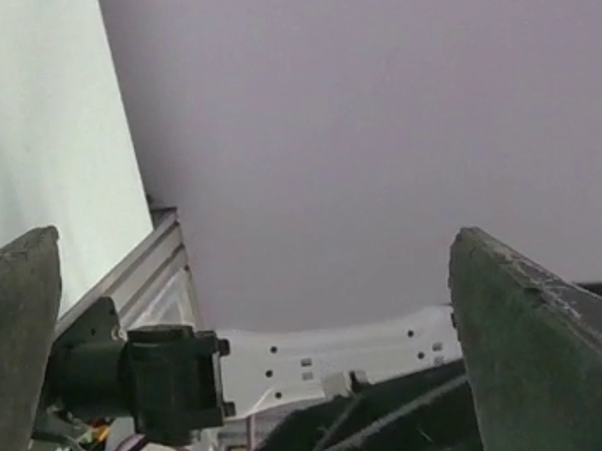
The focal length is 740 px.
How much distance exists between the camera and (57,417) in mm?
602

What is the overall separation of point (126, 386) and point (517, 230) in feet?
1.525

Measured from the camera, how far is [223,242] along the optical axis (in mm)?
899

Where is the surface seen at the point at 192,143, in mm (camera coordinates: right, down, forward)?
(-128, -98, 862)

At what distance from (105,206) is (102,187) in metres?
0.019

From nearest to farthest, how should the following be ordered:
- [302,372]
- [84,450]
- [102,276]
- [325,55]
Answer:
[302,372] < [84,450] < [102,276] < [325,55]

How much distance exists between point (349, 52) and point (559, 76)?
0.221m

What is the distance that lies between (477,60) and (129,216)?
0.406 metres

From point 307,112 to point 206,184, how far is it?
15.2 cm

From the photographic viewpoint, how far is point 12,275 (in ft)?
0.390

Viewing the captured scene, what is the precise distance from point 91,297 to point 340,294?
31.6 cm

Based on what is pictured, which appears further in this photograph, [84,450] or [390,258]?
[390,258]

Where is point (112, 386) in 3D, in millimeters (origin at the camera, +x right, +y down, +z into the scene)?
(-151, 127, 595)

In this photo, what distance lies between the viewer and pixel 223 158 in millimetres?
861

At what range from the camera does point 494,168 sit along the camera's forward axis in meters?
0.814

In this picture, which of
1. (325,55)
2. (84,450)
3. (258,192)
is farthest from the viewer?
(258,192)

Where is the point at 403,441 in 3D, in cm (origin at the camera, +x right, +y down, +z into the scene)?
(2.6, 5.5, 19.8)

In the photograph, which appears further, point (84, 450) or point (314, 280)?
point (314, 280)

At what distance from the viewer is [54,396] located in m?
0.602

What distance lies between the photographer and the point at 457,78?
0.787 meters

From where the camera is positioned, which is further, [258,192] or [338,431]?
[258,192]

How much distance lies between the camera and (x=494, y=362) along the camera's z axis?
0.406 feet

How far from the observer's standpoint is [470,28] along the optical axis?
2.515 ft
